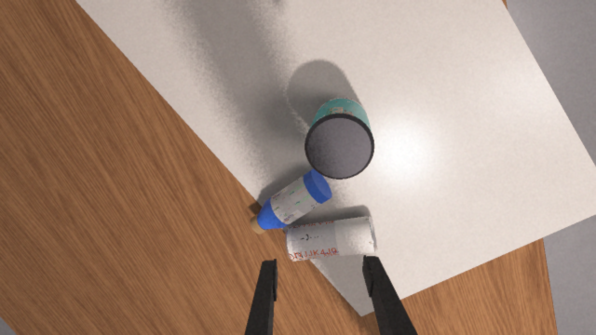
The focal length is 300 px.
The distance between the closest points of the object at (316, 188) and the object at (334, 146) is 3.6 centimeters.
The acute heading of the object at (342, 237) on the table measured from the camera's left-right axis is 14 deg.
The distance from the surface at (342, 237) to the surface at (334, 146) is 16.9 centimeters.
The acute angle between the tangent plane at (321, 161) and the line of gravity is 90 deg.
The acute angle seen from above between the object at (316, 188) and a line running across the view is 39 deg.
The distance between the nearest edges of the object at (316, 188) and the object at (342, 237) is 0.8 centimeters.
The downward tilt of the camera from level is 66 deg.
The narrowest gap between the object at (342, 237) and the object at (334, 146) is 10.3 centimeters.
